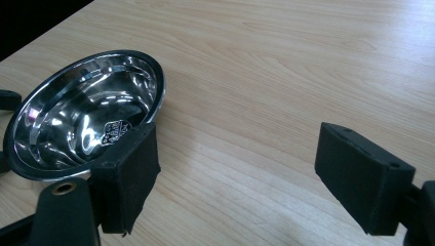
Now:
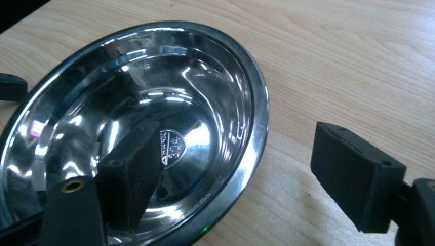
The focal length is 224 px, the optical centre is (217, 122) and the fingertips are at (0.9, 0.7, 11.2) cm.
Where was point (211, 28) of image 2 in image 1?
[142, 53]
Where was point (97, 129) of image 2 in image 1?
[71, 121]
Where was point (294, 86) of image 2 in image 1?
[203, 87]
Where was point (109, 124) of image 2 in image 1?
[81, 117]
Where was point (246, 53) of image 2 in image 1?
[159, 66]
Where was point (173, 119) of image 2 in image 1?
[124, 113]
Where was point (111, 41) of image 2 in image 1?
[79, 65]
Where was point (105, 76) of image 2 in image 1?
[75, 87]
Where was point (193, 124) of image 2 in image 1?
[136, 115]
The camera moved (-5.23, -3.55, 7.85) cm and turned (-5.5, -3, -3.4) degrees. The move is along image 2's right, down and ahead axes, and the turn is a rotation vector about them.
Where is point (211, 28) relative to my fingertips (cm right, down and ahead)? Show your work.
In image 1: (142, 53)
Lens distortion: small
Corrected for the turn = (142, 53) rotated by (5.5, 3, 3.4) degrees = (157, 26)
Parallax in x = 157 − 211 = -54 px
Pixels from centre = 157 − 217 = -60 px
Depth = (focal length × move right − pixels from centre × move ahead) / parallax = (224 × (-5.23) − (-60) × 7.85) / (-54) = (-1171.52 − (-471)) / (-54) = -700.52 / (-54) = 13.0 cm
Right of the camera = (x − centre x) × depth / focal length = (211 − 217) × 13.0 / 224 = -0.3 cm
Down from the camera = (y − centre y) × depth / focal length = (28 − 122) × 13.0 / 224 = -5.5 cm
Offset = (right, down, depth) − fingertips = (-0.3, -5.5, 13.0) − (0.9, 0.7, 11.2) = (-1.2, -6.2, 1.8) cm
Would the fingertips close on that exact spot? no
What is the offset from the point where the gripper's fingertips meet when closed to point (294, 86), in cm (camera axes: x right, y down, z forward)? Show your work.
In image 1: (203, 87)
Lens distortion: small
Corrected for the turn = (203, 87) rotated by (5.5, 3, 3.4) degrees = (217, 64)
Parallax in x = 217 − 294 = -77 px
Pixels from centre = 217 − 217 = 0 px
Depth = (focal length × move right − pixels from centre × move ahead) / parallax = (224 × (-5.23) − 0 × 7.85) / (-77) = (-1171.52 − 0) / (-77) = -1171.52 / (-77) = 15.2 cm
Right of the camera = (x − centre x) × depth / focal length = (294 − 217) × 15.2 / 224 = 5.2 cm
Down from the camera = (y − centre y) × depth / focal length = (86 − 122) × 15.2 / 224 = -2.4 cm
Offset = (right, down, depth) − fingertips = (5.2, -2.4, 15.2) − (0.9, 0.7, 11.2) = (4.3, -3.1, 4.0) cm
Would the fingertips close on that exact spot? no
